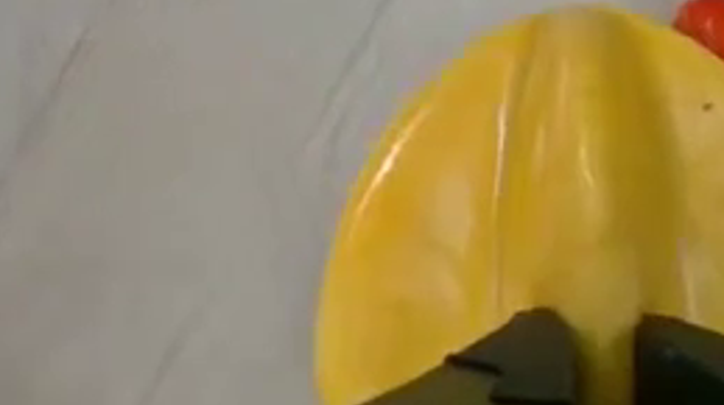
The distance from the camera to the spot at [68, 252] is 6.9 inches.
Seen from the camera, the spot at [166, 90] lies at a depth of 6.8 inches.
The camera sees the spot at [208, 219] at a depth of 6.7 inches.
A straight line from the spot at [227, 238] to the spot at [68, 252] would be 1.2 inches long.
